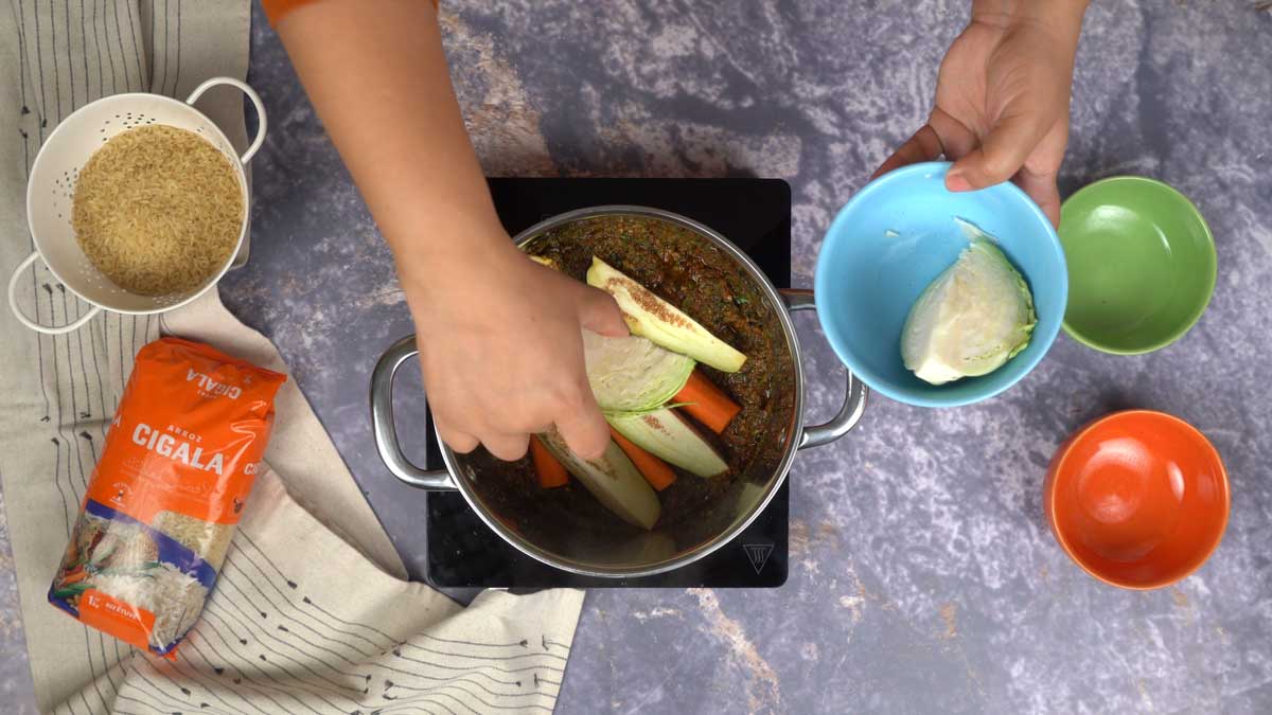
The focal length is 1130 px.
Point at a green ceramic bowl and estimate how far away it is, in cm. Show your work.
Position in the image: (1134, 265)
Opposite edges: (1131, 177), (1137, 354)
Size in pixels = √((1137 − 1131)² + (354 − 177)²) = 177 px
True size ≈ 13.5 cm
Depth = focal length × true size / size in pixels = 1130 × 13.5 / 177 = 86.2 cm
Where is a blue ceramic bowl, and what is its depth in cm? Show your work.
Position in the image: (911, 258)
Opposite edges: (816, 307), (1058, 238)
Size in pixels = √((1058 − 816)² + (307 − 238)²) = 252 px
True size ≈ 15.4 cm
Depth = focal length × true size / size in pixels = 1130 × 15.4 / 252 = 69.1 cm
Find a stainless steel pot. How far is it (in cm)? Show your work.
Position in the image: (608, 531)
Opposite edges: (399, 478), (860, 381)
Size in pixels = √((860 − 399)² + (478 − 381)²) = 471 px
True size ≈ 31.1 cm
Depth = focal length × true size / size in pixels = 1130 × 31.1 / 471 = 74.6 cm
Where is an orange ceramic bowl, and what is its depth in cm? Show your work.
Position in the image: (1137, 499)
Opposite edges: (1047, 482), (1226, 516)
Size in pixels = √((1226 − 1047)² + (516 − 482)²) = 182 px
True size ≈ 13.9 cm
Depth = focal length × true size / size in pixels = 1130 × 13.9 / 182 = 86.3 cm
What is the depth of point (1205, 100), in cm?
89.9
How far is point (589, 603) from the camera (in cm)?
88.4
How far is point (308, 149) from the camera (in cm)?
88.8
